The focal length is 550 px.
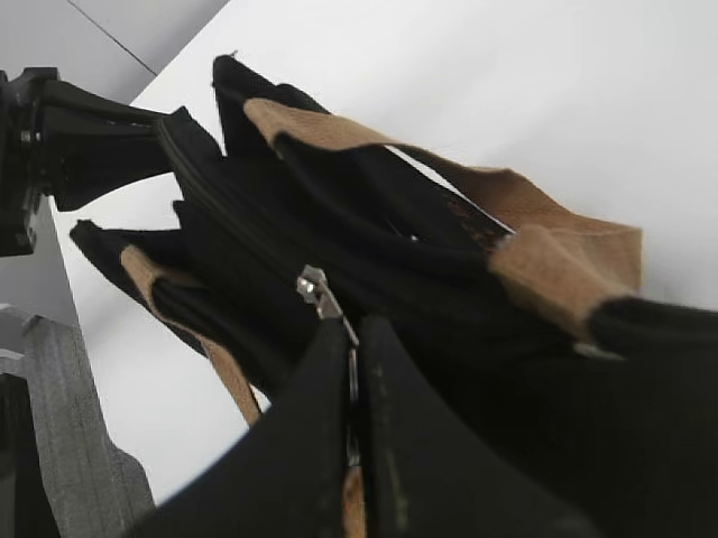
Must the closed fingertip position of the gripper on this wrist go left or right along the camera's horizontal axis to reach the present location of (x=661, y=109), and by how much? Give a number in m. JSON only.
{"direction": "right", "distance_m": 0.168}

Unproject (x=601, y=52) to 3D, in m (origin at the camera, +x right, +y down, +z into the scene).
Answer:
(0.150, -0.123, 0.346)

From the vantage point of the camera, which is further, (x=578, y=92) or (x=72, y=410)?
(x=72, y=410)

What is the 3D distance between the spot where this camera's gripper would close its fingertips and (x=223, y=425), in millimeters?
314

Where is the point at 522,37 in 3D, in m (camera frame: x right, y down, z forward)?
(0.112, -0.147, 0.386)

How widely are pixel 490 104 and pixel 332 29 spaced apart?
0.21 metres

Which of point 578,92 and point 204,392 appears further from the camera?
point 204,392

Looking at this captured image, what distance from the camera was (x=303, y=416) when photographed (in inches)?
3.16

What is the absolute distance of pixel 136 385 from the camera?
471mm

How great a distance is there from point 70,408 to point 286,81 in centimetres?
146.6

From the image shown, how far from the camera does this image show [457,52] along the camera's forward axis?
0.41 metres

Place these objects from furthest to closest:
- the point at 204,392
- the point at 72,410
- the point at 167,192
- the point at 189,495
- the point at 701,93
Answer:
1. the point at 72,410
2. the point at 167,192
3. the point at 204,392
4. the point at 701,93
5. the point at 189,495

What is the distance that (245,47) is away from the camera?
1.932 feet

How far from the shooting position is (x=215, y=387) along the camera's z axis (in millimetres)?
420

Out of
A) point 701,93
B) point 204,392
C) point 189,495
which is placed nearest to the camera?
point 189,495

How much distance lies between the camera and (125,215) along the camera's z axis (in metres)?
0.59

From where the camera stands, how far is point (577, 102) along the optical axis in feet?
1.12

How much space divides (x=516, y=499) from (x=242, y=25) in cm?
63.3

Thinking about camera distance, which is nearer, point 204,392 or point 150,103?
point 204,392

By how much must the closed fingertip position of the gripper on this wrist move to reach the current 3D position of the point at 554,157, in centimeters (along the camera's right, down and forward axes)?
(11.8, -8.1, 21.3)

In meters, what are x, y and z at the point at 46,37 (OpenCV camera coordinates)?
(-0.420, -0.282, 0.740)

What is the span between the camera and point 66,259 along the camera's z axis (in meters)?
0.62

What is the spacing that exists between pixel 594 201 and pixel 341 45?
0.28 meters

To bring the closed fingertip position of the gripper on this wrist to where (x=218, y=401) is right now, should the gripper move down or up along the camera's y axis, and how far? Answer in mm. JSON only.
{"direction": "down", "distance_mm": 89}

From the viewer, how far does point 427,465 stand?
6.8 centimetres

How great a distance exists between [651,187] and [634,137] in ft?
0.11

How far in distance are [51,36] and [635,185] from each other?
2.487 ft
